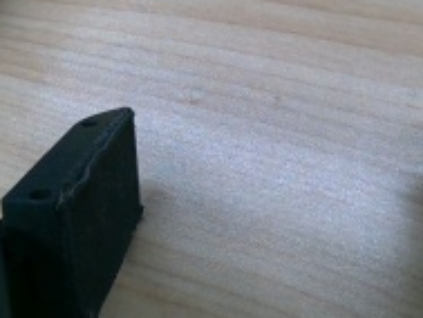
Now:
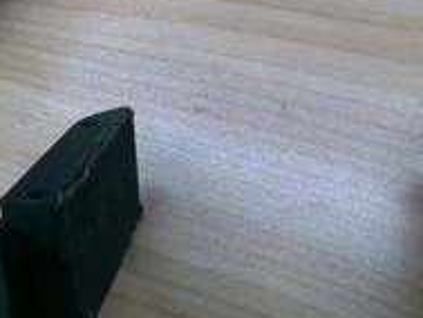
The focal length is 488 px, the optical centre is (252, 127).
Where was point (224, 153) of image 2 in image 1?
[219, 144]
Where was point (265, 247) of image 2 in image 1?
[259, 235]
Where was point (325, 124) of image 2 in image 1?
[319, 114]
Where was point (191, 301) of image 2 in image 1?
[186, 288]
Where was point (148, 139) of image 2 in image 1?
[144, 131]
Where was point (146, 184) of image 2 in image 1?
[144, 177]
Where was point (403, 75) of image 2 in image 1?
[396, 65]
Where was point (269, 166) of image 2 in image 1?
[263, 156]
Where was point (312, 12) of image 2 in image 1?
[305, 5]
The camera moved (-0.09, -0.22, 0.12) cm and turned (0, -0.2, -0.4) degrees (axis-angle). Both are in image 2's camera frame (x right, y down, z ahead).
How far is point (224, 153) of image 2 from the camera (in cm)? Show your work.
Same point in image 1: (219, 144)
Lens distortion: small
Without the rotation = (219, 144) rotated by (0, 0.2, 0.4) degrees = (221, 144)
Shift in y = 144 - 153 = -9 px, too small to triangulate
Estimated depth: about 11.1 cm
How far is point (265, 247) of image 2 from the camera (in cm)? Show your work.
Same point in image 1: (259, 235)
Lens distortion: small
Without the rotation = (259, 235) rotated by (0, 0.2, 0.4) degrees = (260, 235)
Shift in y = 235 - 247 = -12 px
Pixels from centre = 235 - 127 = 108 px
Depth = (focal length * move down - pixels from centre * move ahead) / shift = (488 * (-0.22) - 108 * 0.12) / (-12) = (-107.36 - 12.96) / (-12) = -120.32 / (-12) = 10.0 cm
